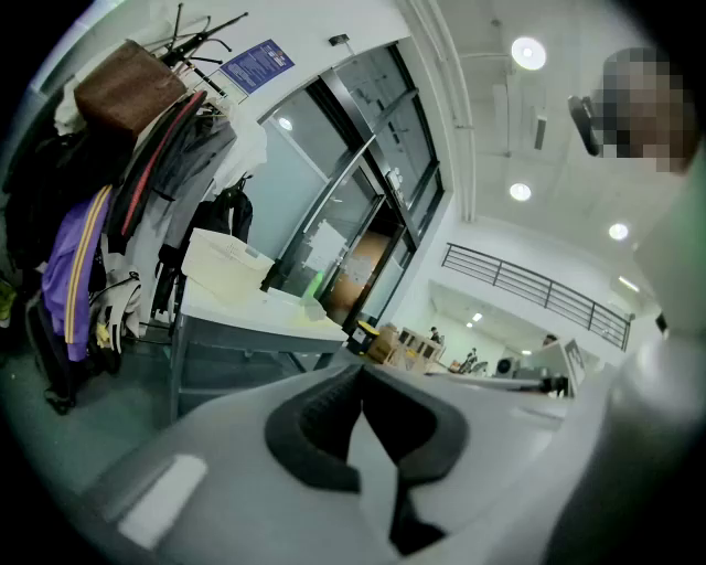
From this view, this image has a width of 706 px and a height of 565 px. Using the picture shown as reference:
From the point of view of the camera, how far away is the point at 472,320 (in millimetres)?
4941

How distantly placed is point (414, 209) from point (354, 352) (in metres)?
3.023

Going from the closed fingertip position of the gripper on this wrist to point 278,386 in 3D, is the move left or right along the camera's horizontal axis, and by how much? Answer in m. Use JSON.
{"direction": "left", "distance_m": 0.046}

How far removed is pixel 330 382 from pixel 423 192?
12.737 ft

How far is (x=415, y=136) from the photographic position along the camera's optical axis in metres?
2.500

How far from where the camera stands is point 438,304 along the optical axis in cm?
542.0

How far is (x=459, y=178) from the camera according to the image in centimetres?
352.6

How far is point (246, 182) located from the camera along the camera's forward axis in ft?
3.664

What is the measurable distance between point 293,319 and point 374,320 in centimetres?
312.4

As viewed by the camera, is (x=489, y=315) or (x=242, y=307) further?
(x=489, y=315)

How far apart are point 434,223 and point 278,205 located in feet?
12.001

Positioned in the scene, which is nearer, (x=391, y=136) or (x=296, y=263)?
(x=296, y=263)

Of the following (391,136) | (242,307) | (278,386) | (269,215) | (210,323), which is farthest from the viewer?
(391,136)

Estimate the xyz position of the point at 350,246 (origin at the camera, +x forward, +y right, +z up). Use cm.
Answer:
(223.9, -9.9, 50.2)

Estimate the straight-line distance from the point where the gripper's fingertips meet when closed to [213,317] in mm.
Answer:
446

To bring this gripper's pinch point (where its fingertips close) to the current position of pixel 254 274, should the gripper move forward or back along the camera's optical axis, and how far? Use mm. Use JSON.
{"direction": "forward", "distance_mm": 370}

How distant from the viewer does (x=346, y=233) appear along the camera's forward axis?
2.127 metres

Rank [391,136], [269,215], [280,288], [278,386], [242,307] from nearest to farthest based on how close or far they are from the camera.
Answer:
[278,386] < [242,307] < [269,215] < [280,288] < [391,136]

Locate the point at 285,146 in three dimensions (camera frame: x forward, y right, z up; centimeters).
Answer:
(119.3, -65.5, 124.5)

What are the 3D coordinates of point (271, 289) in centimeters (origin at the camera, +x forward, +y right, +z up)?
(83.8, -45.8, -3.3)

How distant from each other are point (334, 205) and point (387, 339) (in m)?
2.438

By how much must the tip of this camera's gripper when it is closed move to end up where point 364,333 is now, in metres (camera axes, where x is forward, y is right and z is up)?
(2.813, 0.119, -0.852)

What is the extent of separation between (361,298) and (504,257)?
4.334 metres

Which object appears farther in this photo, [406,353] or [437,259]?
[437,259]

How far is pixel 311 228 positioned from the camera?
1.723 m

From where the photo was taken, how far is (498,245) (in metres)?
4.021

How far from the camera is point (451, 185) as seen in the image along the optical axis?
368.3cm
